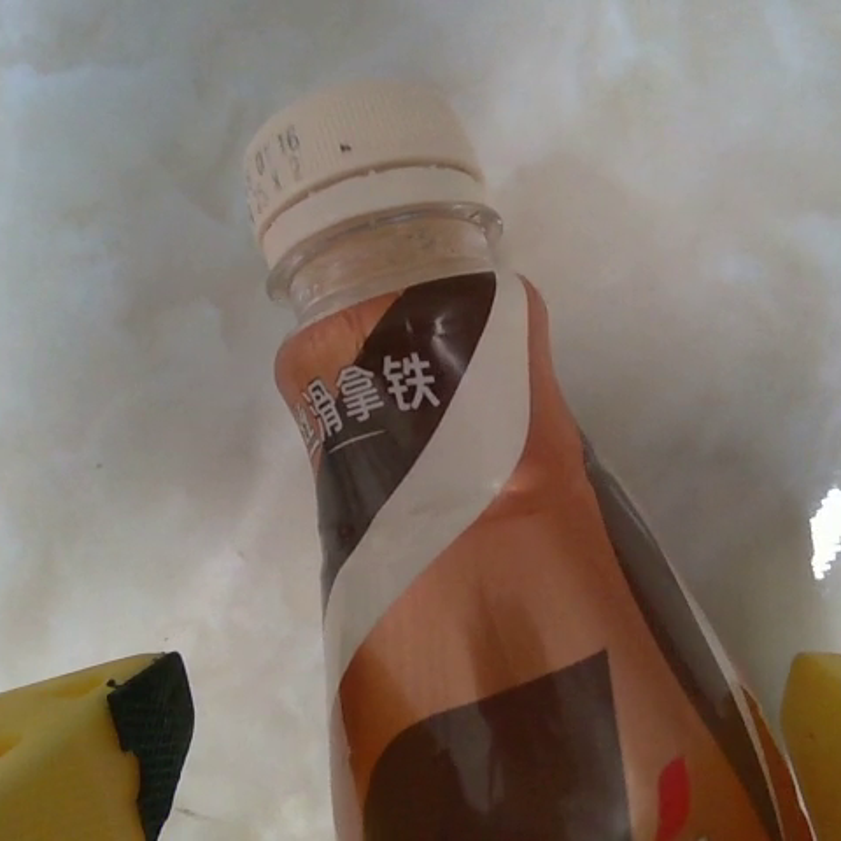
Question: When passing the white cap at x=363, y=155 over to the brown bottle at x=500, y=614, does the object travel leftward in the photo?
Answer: No.

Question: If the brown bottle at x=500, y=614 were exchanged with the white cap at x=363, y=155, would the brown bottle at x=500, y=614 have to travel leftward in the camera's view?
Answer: Yes.

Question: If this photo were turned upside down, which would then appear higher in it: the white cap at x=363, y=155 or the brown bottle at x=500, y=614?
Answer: The brown bottle.

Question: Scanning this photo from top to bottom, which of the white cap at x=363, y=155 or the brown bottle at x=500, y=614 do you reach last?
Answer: The brown bottle.

